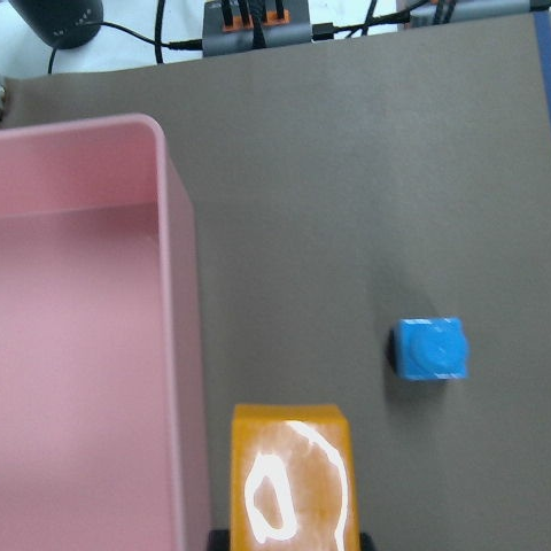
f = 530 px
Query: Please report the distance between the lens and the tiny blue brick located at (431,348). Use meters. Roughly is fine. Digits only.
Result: 0.27
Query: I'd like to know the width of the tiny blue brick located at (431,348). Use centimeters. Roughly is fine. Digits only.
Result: 4
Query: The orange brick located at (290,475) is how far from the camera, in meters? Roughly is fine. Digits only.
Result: 0.13
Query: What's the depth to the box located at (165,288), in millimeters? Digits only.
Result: 242
